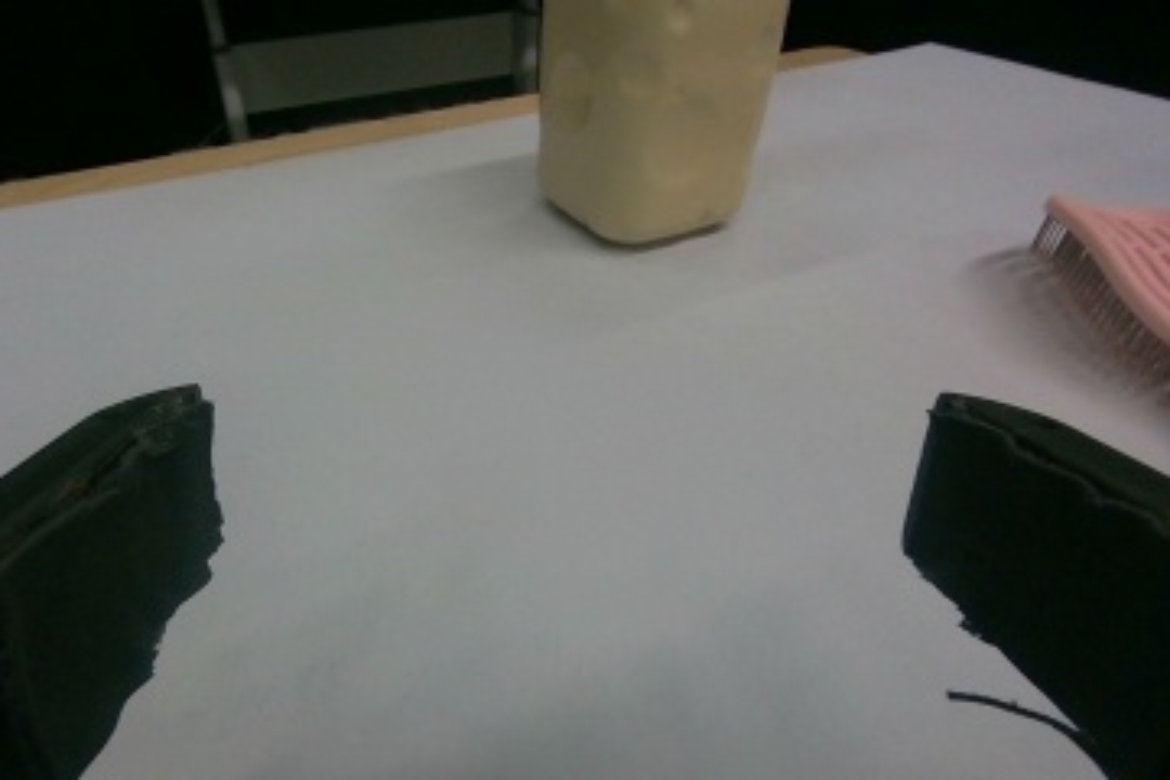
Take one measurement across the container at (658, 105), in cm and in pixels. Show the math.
Actual span ≈ 9.8 cm
Edges: (541, 123), (762, 123)
Span in pixels = 762 − 541 = 221 px
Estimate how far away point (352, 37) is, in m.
1.595
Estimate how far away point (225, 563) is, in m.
0.191
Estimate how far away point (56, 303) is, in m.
0.293
